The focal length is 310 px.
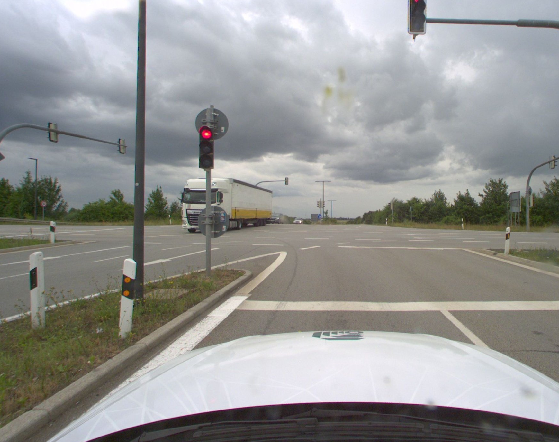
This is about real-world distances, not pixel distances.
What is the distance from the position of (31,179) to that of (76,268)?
140 feet

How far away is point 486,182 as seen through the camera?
37695 mm

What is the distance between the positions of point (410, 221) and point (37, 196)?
153 feet

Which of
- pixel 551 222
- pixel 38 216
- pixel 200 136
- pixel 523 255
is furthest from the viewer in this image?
pixel 38 216

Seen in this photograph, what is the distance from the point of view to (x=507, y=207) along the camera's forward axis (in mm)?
34831

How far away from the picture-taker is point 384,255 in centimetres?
1097

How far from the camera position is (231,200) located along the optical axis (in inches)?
983

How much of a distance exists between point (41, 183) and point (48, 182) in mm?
1487

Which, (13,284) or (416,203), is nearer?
(13,284)

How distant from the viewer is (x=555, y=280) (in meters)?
6.06

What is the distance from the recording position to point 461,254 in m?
10.6

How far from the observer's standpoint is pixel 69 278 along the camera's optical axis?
8.45m

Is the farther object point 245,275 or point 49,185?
point 49,185

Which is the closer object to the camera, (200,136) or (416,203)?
(200,136)

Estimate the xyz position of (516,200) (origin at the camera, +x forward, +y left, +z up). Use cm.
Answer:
(2777, -2391, 197)

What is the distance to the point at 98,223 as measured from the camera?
38.4 metres

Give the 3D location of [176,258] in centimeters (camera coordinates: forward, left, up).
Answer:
(1128, 332, -122)

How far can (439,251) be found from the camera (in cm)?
1159

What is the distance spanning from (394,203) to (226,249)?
145 ft

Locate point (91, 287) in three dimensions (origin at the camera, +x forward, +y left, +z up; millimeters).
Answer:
(7264, 3769, -1345)

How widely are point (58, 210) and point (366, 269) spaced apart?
156ft

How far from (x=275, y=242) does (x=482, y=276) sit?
34.3ft

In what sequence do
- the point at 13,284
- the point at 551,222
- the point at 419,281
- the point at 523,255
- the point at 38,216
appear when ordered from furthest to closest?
the point at 38,216 → the point at 551,222 → the point at 523,255 → the point at 13,284 → the point at 419,281
